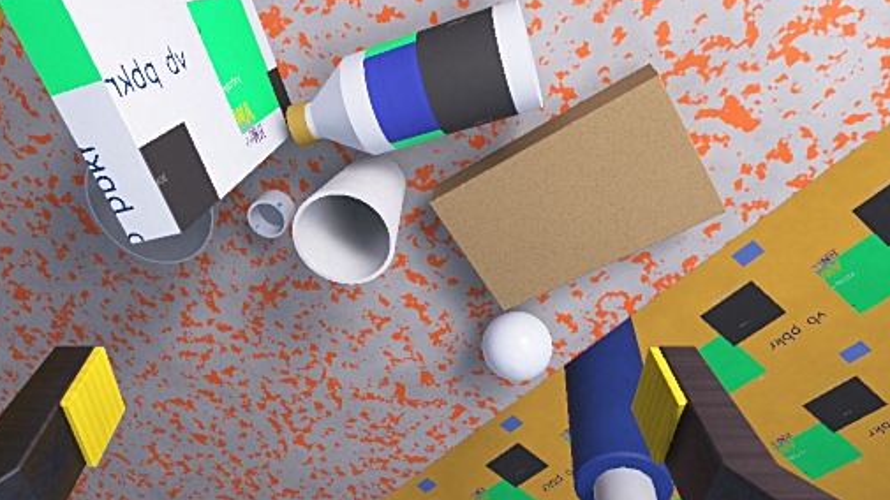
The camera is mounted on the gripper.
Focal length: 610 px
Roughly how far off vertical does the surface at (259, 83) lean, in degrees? 0
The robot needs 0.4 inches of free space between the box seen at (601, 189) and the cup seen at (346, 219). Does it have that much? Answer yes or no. yes
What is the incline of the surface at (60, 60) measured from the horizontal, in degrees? 0
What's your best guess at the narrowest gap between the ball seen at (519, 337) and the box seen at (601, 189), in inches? 0.4
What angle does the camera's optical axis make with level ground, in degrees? 61
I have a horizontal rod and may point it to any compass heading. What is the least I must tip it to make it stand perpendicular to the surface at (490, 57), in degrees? 71
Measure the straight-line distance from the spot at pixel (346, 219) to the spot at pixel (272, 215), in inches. 3.1
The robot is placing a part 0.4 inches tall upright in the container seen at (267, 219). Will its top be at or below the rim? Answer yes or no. yes
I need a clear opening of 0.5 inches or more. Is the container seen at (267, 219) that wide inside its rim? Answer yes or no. yes
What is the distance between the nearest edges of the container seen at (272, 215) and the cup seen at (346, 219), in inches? 1.8
